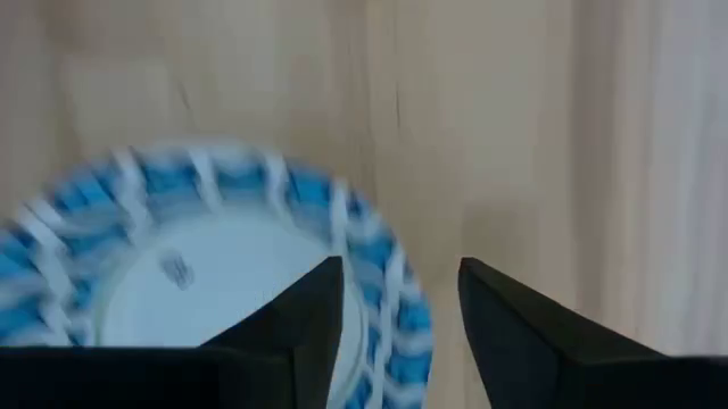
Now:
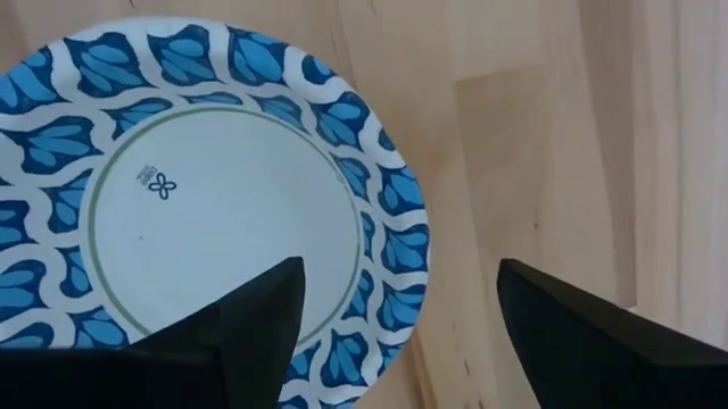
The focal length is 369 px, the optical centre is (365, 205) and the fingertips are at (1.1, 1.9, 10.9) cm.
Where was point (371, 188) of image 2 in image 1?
[385, 307]
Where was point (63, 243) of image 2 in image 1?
[72, 327]
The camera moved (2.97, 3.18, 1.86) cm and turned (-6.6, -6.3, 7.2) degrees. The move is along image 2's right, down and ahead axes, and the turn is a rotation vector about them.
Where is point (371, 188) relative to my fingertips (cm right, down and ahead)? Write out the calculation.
In image 1: (385, 307)
Lens distortion: small
Corrected for the turn = (385, 307) rotated by (6.6, 6.3, -7.2) degrees = (435, 258)
Disparity in y = 258 - 188 = 70 px
Pixels from centre = 258 - 205 = 53 px
Depth = (focal length * move down - pixels from centre * move ahead) / disparity = (369 * 3.18 - 53 * 1.86) / 70 = (1173.42 - 98.58) / 70 = 1074.84 / 70 = 15.4 cm
Right of the camera = (x - centre x) * depth / focal length = (371 - 365) * 15.4 / 369 = 0.3 cm
Down from the camera = (y - centre y) * depth / focal length = (188 - 205) * 15.4 / 369 = -0.7 cm
From the fingertips = (right, down, depth) - fingertips = (0.3, -0.7, 15.4) - (1.1, 1.9, 10.9) = (-0.8, -2.6, 4.5) cm
Between the fingers? no
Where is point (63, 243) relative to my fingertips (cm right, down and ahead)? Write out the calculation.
In image 1: (72, 327)
Lens distortion: small
Corrected for the turn = (72, 327) rotated by (6.6, 6.3, -7.2) degrees = (154, 304)
Disparity in x = 154 - 63 = 91 px
Pixels from centre = 154 - 365 = -211 px
Depth = (focal length * move right - pixels from centre * move ahead) / disparity = (369 * 2.97 - (-211) * 1.86) / 91 = (1095.93 - (-392.46)) / 91 = 1488.39 / 91 = 16.4 cm
Right of the camera ≈ -13.6 cm
Down from the camera ≈ 1.7 cm
From the fingertips = (right, down, depth) - fingertips = (-13.6, 1.7, 16.4) - (1.1, 1.9, 10.9) = (-14.7, -0.2, 5.5) cm
Between the fingers? no
